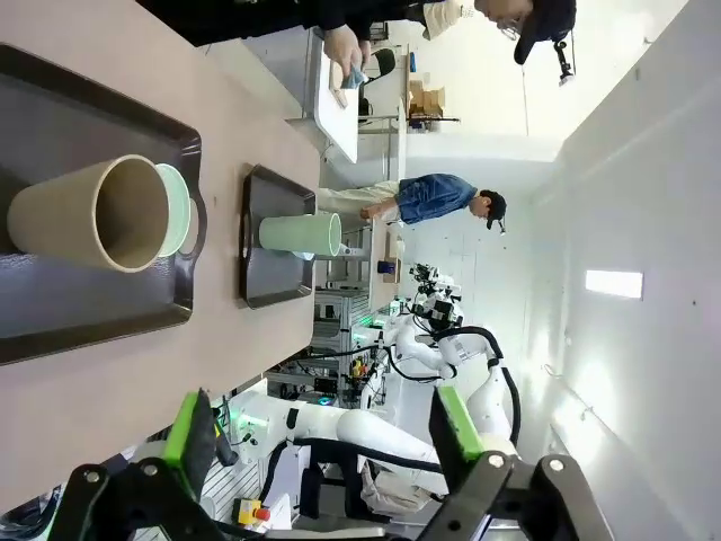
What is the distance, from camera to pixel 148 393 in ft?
1.692

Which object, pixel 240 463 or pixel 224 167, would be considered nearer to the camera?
pixel 224 167

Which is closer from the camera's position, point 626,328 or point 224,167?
point 224,167

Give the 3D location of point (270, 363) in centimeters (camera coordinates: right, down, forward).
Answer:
(-19.4, 20.1, 95.1)

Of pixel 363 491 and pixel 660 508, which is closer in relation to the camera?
pixel 660 508

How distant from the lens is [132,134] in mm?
452

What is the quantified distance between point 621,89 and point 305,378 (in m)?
3.188

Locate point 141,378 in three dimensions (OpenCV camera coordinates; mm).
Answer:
(-291, 136, 503)

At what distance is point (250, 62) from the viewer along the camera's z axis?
7.952 feet

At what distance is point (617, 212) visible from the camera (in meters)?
2.645

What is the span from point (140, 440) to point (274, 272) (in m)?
0.512

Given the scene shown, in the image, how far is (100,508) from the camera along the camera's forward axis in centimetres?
7.7

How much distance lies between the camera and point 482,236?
4.953 metres

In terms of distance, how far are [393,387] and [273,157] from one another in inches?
91.57

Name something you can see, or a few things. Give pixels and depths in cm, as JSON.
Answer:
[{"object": "tan tumbler", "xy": [89, 214], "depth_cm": 23.1}]

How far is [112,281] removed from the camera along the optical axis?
17.40 inches

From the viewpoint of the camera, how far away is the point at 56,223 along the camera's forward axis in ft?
0.806

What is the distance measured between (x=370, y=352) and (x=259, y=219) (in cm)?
209.6
